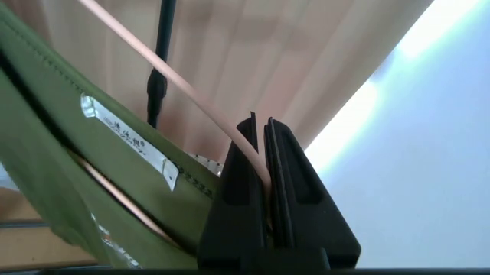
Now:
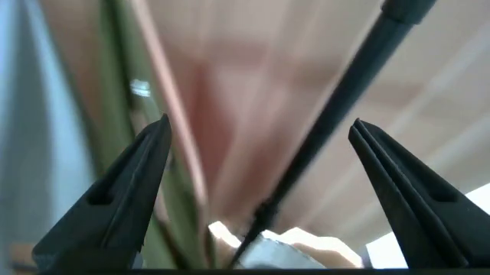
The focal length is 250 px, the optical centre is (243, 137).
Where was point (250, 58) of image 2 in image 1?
out of view
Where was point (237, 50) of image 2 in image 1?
out of view
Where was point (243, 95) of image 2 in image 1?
[141, 29]
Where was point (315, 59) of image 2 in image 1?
out of view
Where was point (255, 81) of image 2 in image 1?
[149, 15]
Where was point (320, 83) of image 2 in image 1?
[207, 19]
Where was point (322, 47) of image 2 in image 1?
out of view
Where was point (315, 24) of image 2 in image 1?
out of view
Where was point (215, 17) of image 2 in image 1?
out of view
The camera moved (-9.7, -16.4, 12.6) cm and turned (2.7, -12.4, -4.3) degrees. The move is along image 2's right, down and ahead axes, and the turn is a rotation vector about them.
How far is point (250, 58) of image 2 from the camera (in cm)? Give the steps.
Same point in image 1: out of view, so can't triangulate
Estimated depth ≈ 48.1 cm
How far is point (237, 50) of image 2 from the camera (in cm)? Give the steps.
Same point in image 1: out of view, so can't triangulate
Estimated depth ≈ 46.6 cm
